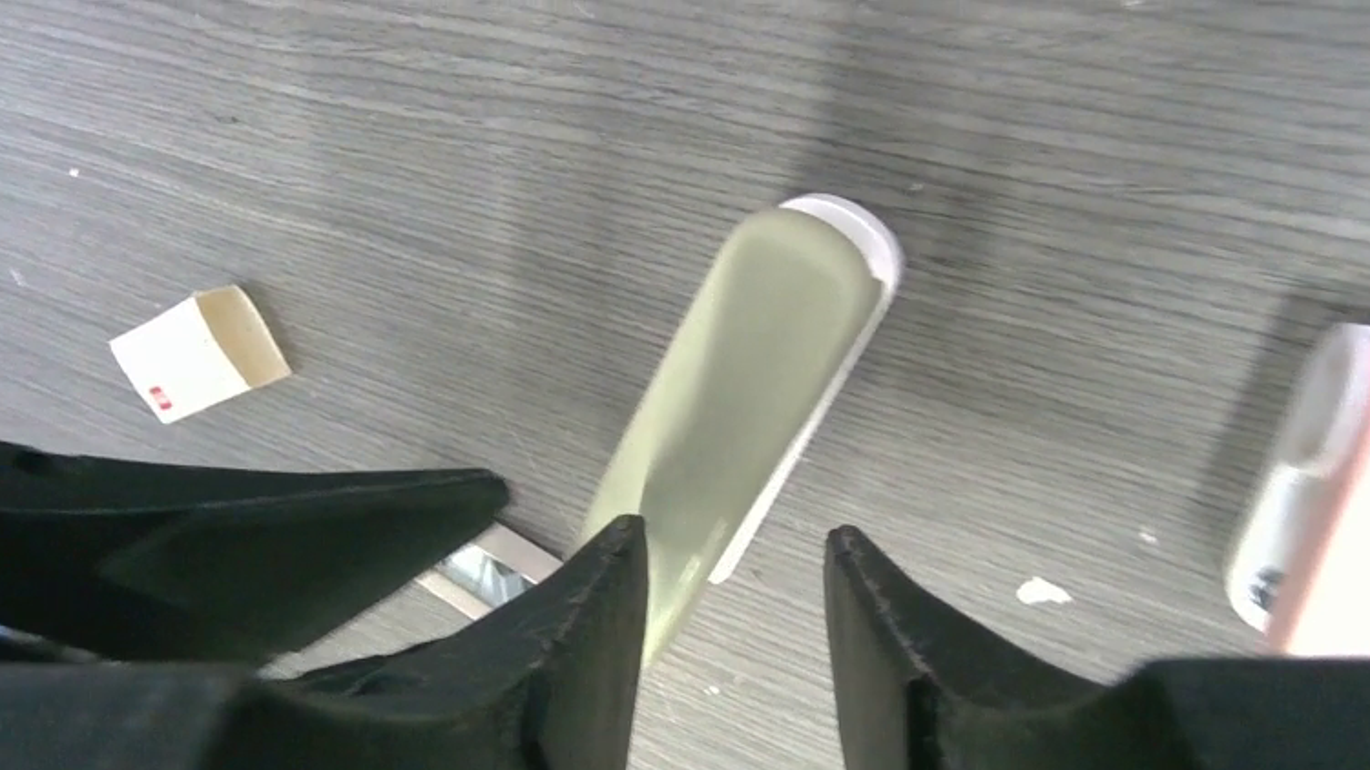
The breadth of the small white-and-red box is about 3.1 cm.
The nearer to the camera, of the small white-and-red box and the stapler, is the stapler.
